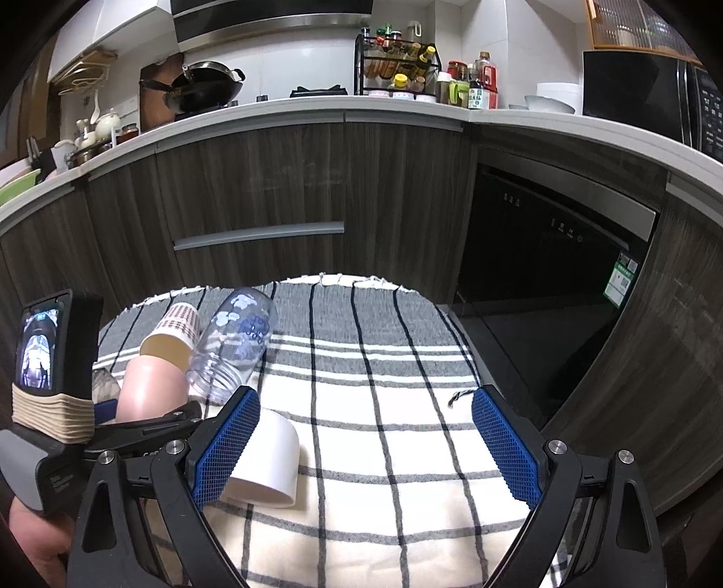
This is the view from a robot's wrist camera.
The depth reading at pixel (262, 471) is 146 millimeters.
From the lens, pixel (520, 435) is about 74 millimeters away.
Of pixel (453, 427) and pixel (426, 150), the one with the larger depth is pixel (426, 150).
